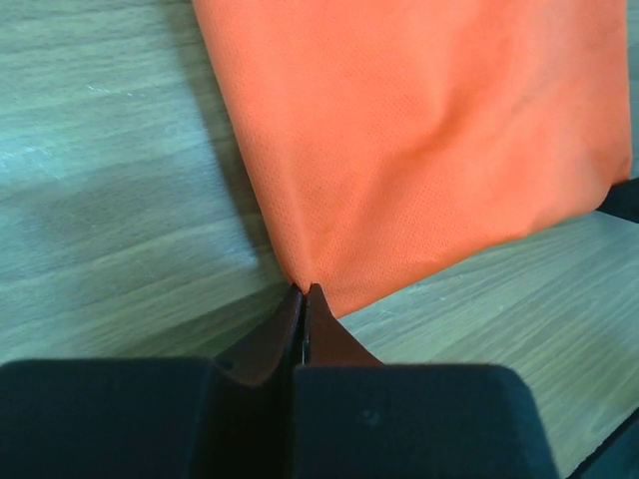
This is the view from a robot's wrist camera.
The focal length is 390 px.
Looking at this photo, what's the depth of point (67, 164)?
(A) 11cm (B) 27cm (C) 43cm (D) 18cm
A
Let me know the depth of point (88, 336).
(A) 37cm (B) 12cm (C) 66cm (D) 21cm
B
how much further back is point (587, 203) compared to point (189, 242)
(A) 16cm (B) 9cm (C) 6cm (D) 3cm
B
